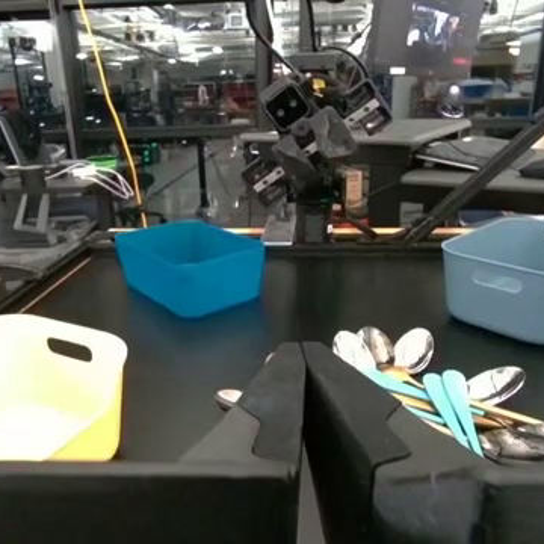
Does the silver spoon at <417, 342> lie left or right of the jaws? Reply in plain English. Aligning the TCP with the silver spoon at <417, 342> requires a shift to the right.
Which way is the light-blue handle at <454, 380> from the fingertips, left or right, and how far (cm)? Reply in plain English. The side-to-side move that centers the gripper on the light-blue handle at <454, 380> is 14.4 cm right.
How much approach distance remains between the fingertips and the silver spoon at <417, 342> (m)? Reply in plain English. The gripper's remaining advance to be level with the silver spoon at <417, 342> is 0.295 m.
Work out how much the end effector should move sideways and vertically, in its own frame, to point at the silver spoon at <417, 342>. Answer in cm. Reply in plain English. In the end effector's frame, pointing the fingers straight at the silver spoon at <417, 342> calls for a shift of 13.7 cm right and 14.8 cm down.
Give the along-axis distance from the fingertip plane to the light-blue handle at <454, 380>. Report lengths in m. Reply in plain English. The remaining forward travel before the fingers are even with the light-blue handle at <454, 380> is 0.230 m.
